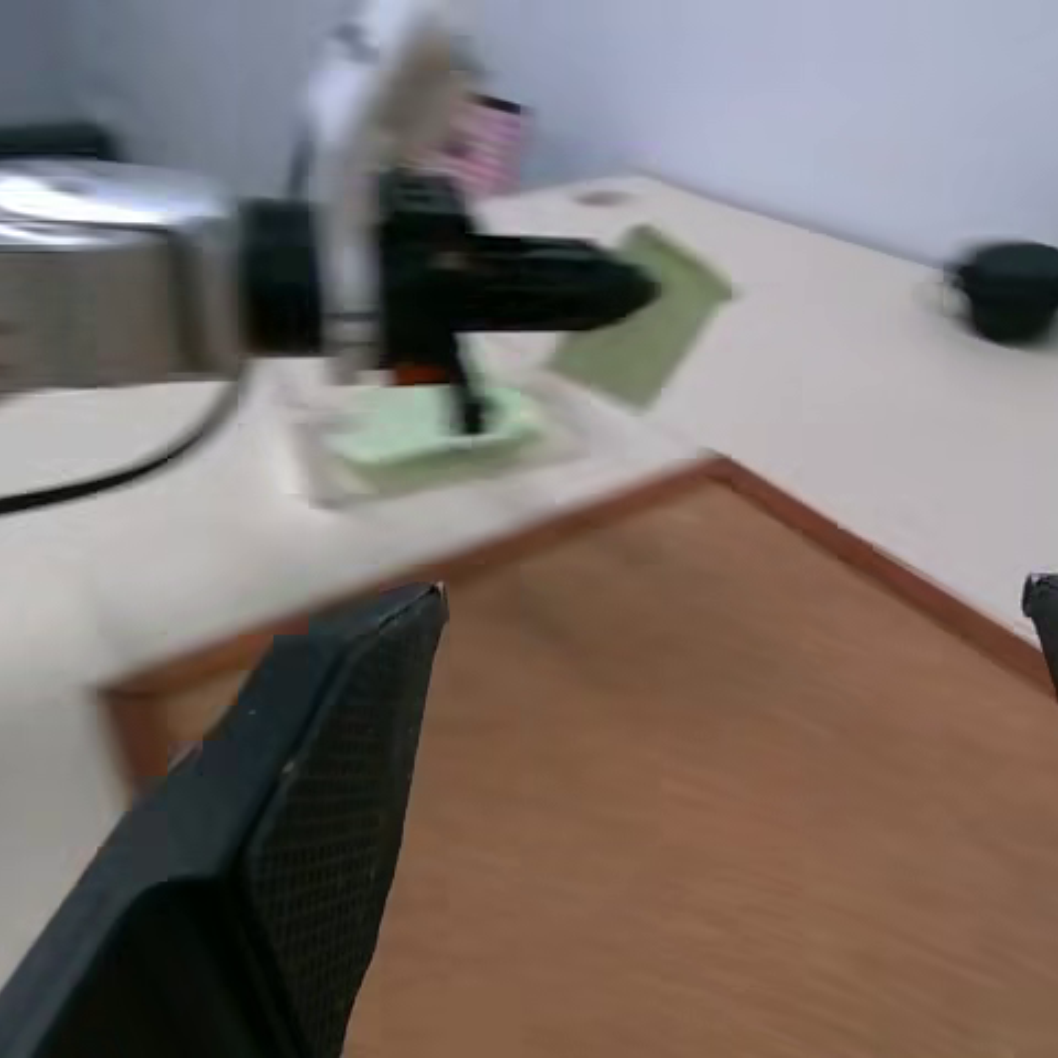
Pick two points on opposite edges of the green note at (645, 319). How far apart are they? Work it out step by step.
True size ≈ 6.4 cm
Opposite edges: (602, 390), (688, 249)
Size in pixels = √((688 − 602)² + (390 − 249)²) = 165 px
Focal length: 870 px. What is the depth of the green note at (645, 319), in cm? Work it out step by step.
Depth = focal length × true size / size in pixels = 870 × 6.4 / 165 = 33.7 cm
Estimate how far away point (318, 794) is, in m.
0.065
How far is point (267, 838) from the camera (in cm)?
5.8
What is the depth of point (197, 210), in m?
0.240
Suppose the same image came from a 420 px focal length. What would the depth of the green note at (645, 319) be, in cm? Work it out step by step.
Depth = focal length × true size / size in pixels = 420 × 6.4 / 165 = 16.3 cm
